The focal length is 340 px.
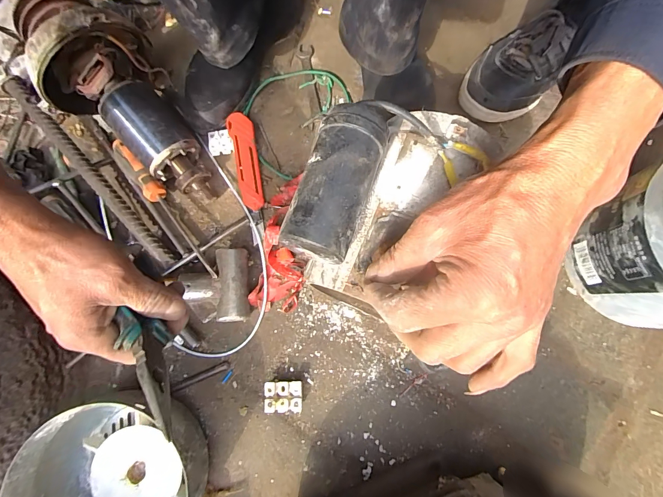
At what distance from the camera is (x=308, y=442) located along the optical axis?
1.317 feet

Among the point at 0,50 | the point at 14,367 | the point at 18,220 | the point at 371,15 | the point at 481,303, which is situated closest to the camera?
the point at 481,303

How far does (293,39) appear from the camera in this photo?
52.9 cm

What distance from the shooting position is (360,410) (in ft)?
1.34

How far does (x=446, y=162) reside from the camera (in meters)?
0.28

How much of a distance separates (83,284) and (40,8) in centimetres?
40.0

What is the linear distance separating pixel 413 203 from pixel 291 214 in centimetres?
10.6

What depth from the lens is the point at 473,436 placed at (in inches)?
15.69

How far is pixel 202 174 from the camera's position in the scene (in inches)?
17.54

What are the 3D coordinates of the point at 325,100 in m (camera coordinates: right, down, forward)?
(-0.009, -0.222, 0.504)

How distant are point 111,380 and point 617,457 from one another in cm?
61.7

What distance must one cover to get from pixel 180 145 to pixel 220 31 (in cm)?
13.9

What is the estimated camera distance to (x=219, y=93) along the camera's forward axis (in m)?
0.47

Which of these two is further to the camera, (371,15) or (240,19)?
(240,19)

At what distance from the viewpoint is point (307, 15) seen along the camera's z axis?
1.768 feet

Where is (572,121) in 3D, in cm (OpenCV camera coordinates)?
(12.1, -6.4, 16.9)

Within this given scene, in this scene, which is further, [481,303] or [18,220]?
[18,220]

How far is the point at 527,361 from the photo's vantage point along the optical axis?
0.679 feet

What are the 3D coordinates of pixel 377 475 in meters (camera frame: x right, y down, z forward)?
(0.054, 0.263, 0.390)

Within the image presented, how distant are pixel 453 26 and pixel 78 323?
62.4 centimetres

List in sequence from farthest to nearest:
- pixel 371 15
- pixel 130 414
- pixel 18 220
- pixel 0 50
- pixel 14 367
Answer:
pixel 0 50
pixel 130 414
pixel 14 367
pixel 371 15
pixel 18 220

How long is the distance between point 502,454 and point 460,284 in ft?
1.14

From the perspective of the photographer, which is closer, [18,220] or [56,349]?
[18,220]
